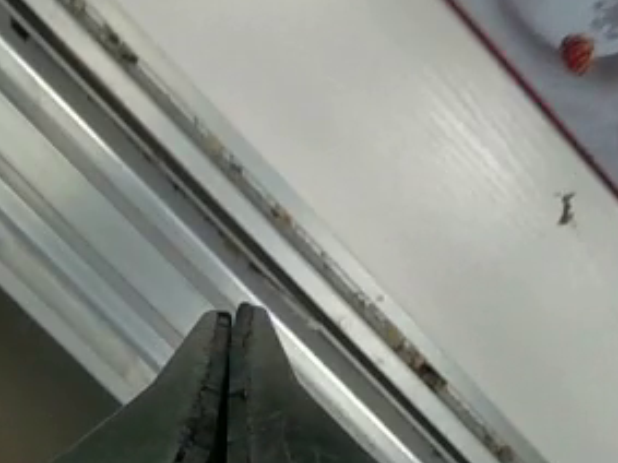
**Question:** Need to know if pixel (488, 372) is further from the camera than pixel (455, 44). (yes/no)
**Answer:** Yes

**Question:** Find the depth of the metal rail located at (66, 119). In centimeters, please.
**Answer:** 32.1

**Question:** Camera distance of pixel (306, 156) in centimeters?
**Answer:** 30.8

**Question:** From where this photo was taken, how far away is pixel (269, 177) in centimeters?
**Answer:** 31.5

**Question:** How far away from the viewer does pixel (3, 44) sit in centimeters?
**Answer:** 31.3

**Question:** i need the depth for pixel (90, 184)
In centimeters, please.
**Answer:** 33.2

**Question:** How far from the camera would you say pixel (429, 147) is in centimeters?
**Answer:** 29.7

**Question:** How far is the metal rail located at (66, 119) away from pixel (455, 44) in centimeters?
**Answer:** 14.6

